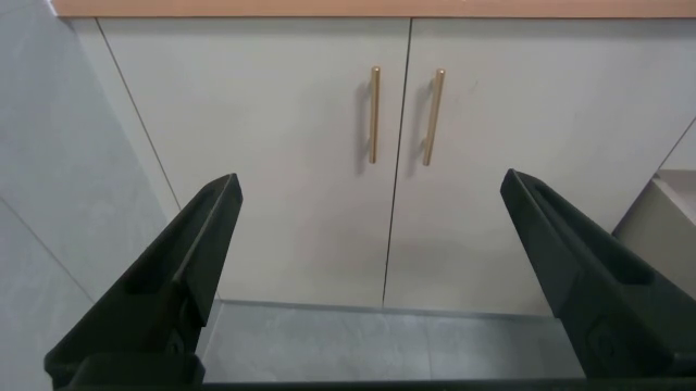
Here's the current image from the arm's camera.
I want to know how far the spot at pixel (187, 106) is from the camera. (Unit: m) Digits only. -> 0.49
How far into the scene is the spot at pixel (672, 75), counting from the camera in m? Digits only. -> 0.41
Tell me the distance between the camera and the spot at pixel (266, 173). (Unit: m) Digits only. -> 0.56
